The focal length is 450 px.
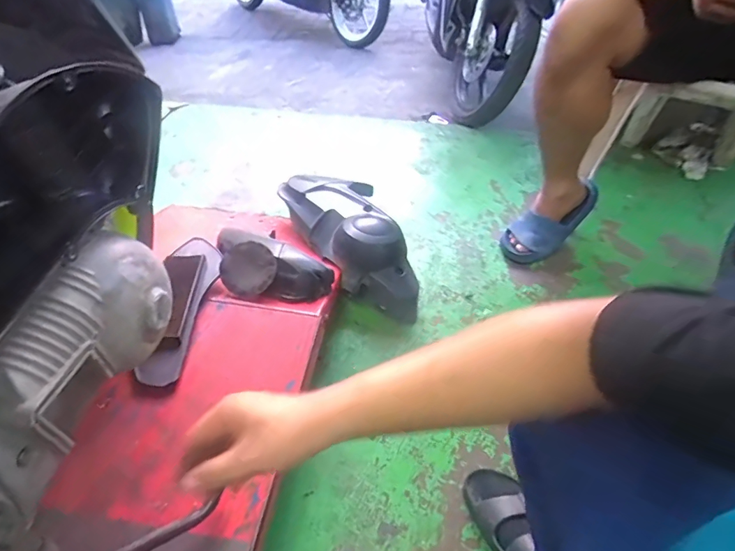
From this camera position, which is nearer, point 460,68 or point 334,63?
point 460,68

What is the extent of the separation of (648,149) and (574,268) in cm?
52.1

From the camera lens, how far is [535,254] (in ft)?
3.712

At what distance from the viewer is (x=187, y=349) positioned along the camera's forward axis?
79.6cm

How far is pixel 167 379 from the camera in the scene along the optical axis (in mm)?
743

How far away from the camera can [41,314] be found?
15.32 inches

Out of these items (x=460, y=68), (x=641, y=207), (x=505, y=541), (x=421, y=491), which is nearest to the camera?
(x=505, y=541)

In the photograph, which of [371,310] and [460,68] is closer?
[371,310]

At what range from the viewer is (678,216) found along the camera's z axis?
1299 millimetres

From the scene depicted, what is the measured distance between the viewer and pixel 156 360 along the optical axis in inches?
29.76

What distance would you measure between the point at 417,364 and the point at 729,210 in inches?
53.28

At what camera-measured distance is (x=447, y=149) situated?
1506 mm

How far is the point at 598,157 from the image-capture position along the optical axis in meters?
1.111

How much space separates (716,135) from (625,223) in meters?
0.384

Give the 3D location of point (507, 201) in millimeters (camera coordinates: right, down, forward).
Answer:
(397, -211, 1325)

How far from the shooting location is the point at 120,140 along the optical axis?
0.518 m

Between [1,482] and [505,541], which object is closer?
[1,482]

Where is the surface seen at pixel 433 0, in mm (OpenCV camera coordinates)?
(281, -1192, 1974)

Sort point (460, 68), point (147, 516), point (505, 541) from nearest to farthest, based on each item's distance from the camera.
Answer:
point (147, 516) < point (505, 541) < point (460, 68)

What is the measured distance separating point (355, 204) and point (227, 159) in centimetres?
63.5

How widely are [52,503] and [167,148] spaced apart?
4.098 ft

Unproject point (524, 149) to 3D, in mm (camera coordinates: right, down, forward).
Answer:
(491, -398, 1466)

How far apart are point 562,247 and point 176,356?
943 millimetres
